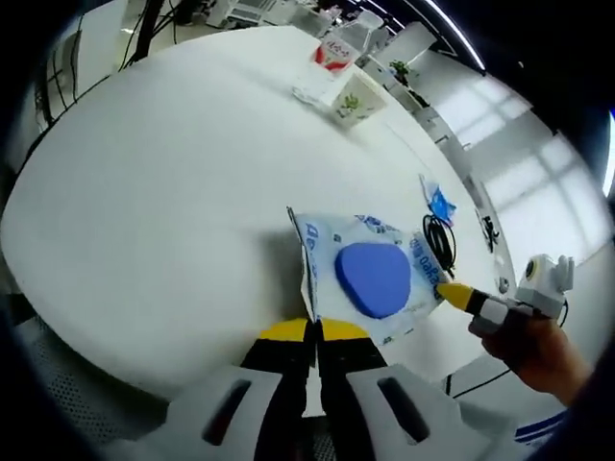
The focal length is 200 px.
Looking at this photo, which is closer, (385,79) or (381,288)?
(381,288)

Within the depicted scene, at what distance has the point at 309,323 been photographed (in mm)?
100

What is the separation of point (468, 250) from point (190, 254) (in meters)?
0.730

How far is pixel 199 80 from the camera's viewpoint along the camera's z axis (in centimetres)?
16.6

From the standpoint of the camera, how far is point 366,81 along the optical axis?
10.25 inches

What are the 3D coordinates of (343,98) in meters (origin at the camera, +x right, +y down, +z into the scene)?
(0.043, -0.196, 0.257)

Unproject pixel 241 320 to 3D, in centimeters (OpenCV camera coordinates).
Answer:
(-4.7, 5.9, 11.6)

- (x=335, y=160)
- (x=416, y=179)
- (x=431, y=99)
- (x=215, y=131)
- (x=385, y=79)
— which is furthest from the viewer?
(x=431, y=99)

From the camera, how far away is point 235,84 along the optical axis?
197 mm

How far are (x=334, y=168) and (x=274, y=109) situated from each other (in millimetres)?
107

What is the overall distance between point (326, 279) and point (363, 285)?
0.032 meters

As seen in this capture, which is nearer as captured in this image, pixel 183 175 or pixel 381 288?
pixel 183 175

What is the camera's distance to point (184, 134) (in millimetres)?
137

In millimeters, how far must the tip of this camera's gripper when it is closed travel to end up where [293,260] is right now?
43

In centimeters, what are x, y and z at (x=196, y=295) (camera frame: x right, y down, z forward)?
(-7.3, 4.1, 10.6)

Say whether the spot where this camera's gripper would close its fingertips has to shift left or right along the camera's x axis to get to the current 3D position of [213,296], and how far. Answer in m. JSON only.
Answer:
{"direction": "left", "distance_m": 0.061}

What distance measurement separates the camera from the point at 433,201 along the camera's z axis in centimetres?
41.1

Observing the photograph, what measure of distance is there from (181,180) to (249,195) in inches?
2.24

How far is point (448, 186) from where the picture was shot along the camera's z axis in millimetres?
676

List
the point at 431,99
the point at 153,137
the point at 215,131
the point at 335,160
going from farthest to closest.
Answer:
the point at 431,99 → the point at 335,160 → the point at 215,131 → the point at 153,137

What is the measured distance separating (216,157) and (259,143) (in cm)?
5.0

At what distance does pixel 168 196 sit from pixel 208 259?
0.179ft

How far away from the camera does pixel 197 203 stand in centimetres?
12.8

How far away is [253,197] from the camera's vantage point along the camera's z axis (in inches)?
6.17

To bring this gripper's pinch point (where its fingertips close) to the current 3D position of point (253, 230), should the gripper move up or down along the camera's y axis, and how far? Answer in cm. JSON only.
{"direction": "up", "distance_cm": 5.0}

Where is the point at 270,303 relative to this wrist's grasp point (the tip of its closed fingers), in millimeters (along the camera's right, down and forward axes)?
(-28, 1, 8)

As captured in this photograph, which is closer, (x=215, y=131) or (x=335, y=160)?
(x=215, y=131)
